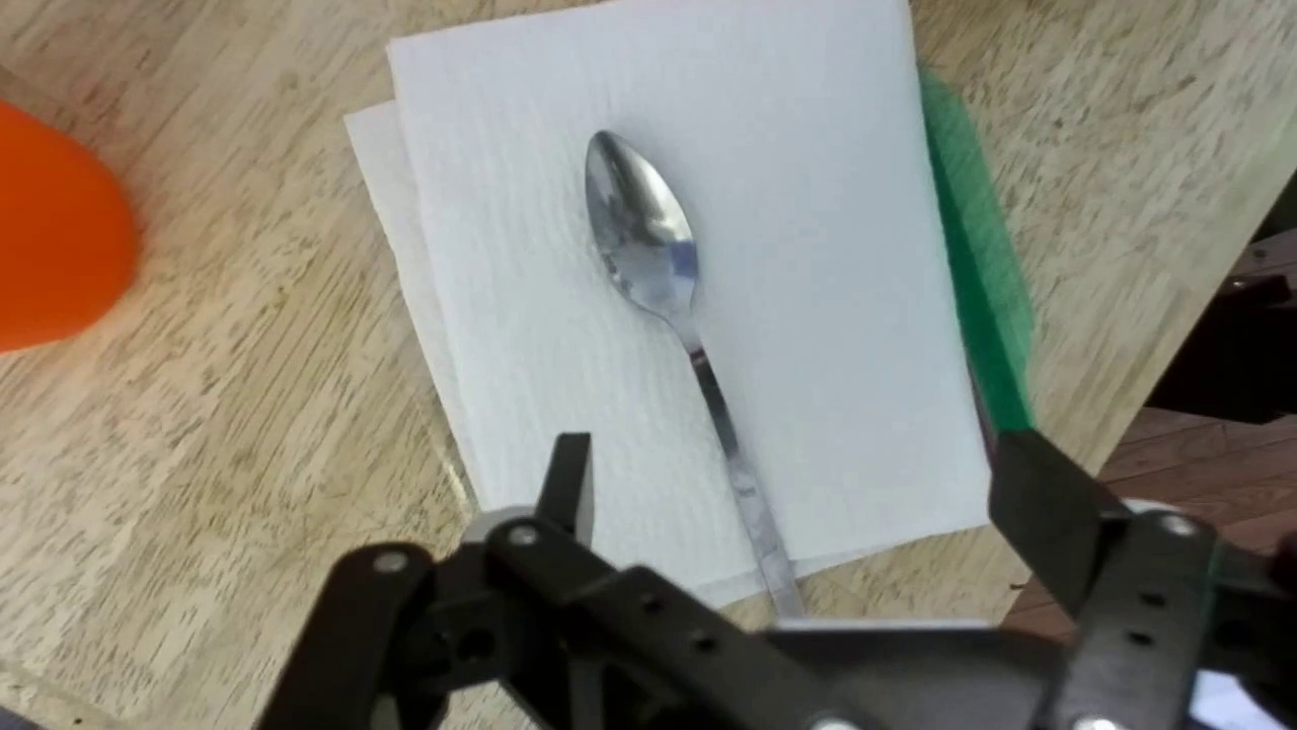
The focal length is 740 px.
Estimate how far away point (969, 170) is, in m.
0.229
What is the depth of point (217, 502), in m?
0.214
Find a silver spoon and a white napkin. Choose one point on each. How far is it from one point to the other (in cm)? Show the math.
Silver spoon: pixel (636, 214), depth ~ 20.9 cm
White napkin: pixel (758, 89), depth ~ 21.1 cm
Difference across the image ~ 5.0 cm
Depth difference = 21.1 - 20.9 = 0.2 cm
Total distance = sqrt(difference across the image**2 + depth difference**2) = sqrt(5.0**2 + 0.2**2) = 5.0 cm
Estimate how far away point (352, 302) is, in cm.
21.4
